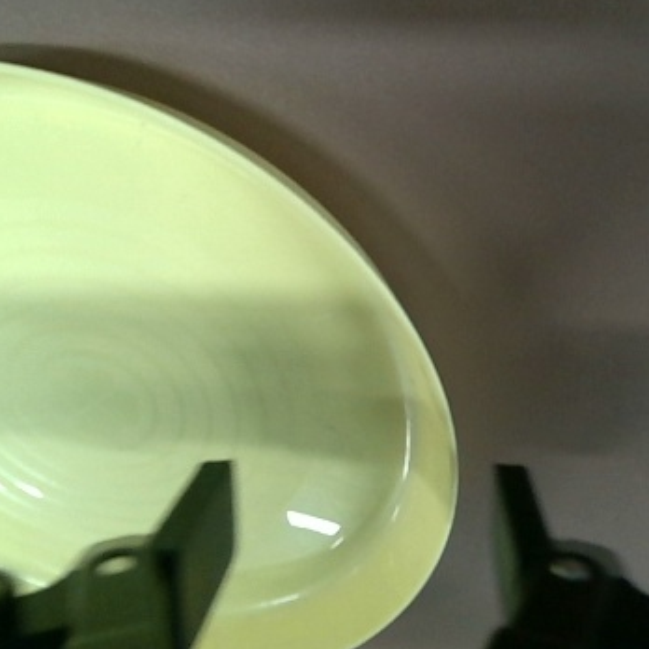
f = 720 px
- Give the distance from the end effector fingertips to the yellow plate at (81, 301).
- Around 7.9 centimetres.
